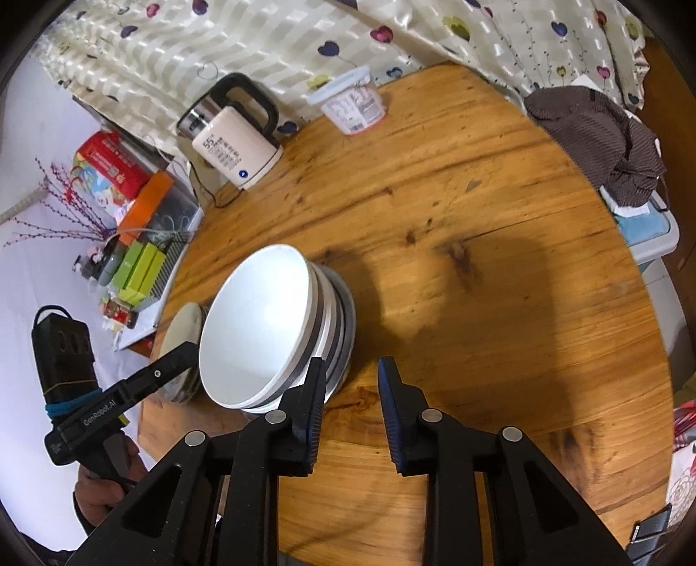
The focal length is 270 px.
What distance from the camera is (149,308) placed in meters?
0.657

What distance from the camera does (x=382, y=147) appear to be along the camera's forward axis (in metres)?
0.313

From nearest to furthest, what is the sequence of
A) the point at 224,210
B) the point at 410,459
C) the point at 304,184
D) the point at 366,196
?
the point at 410,459, the point at 366,196, the point at 304,184, the point at 224,210

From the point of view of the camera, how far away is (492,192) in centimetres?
18.9

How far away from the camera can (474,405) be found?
134mm

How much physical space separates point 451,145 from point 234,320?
0.276m

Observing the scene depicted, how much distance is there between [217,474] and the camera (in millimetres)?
62

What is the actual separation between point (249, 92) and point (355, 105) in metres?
0.259

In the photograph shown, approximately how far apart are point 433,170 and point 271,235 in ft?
0.753

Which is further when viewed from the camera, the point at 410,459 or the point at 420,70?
the point at 420,70

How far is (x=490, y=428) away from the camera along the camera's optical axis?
12.2 cm

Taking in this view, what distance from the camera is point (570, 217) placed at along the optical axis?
140mm

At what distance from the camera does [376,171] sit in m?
0.293

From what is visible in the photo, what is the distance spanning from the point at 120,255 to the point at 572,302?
37.35 inches

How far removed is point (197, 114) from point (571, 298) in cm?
63.9

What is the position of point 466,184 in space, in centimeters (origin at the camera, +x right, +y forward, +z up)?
(10.7, 20.9, 10.0)

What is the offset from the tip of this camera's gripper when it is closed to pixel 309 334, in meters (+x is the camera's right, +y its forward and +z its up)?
(-0.020, 0.001, 0.018)

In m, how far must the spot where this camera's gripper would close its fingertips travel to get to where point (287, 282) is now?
0.078

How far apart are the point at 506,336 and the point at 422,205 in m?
0.140

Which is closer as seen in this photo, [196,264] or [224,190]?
[196,264]

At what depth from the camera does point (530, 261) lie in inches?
5.90

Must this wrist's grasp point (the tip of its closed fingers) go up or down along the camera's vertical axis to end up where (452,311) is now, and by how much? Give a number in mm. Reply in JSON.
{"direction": "up", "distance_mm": 26}

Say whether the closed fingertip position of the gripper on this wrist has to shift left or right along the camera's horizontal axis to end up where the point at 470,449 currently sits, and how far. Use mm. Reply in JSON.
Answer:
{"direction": "right", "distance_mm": 34}

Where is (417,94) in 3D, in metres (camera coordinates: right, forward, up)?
(0.120, 0.351, 0.344)

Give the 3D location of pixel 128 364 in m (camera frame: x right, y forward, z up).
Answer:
(-1.078, 0.956, -0.339)

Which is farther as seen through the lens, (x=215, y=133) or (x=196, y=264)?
(x=196, y=264)

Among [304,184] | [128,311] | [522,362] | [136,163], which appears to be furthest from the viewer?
[128,311]
